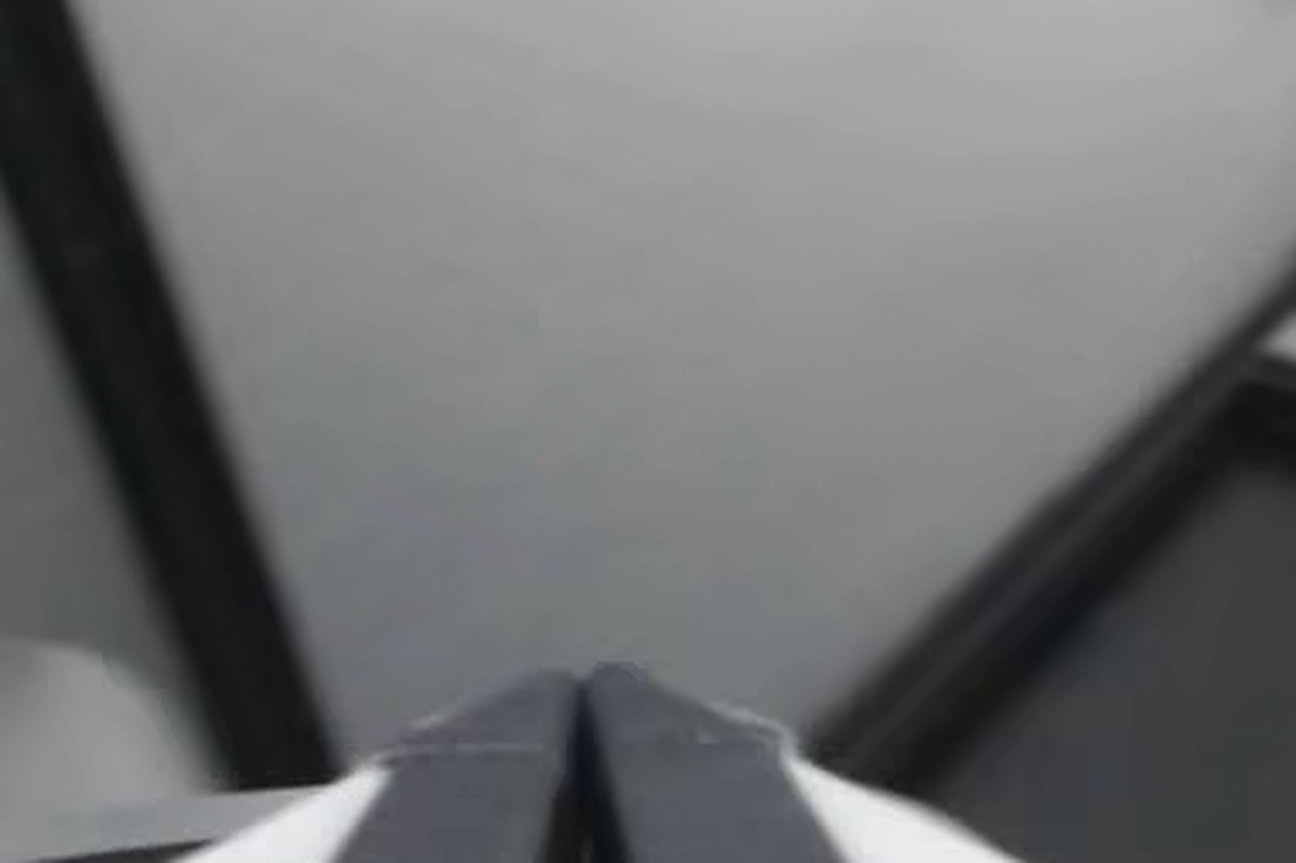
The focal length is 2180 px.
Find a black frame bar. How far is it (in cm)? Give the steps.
Pixel: (80, 295)
Edges: (44, 315), (162, 270)
Size in the image = sqrt((162 - 44)**2 + (315 - 270)**2) = 126 px
True size ~ 2.4 cm
Depth = focal length * true size / size in the image = 2180 * 2.4 / 126 = 41.5 cm
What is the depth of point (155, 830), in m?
0.255
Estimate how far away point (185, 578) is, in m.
0.444
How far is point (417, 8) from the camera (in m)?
0.448
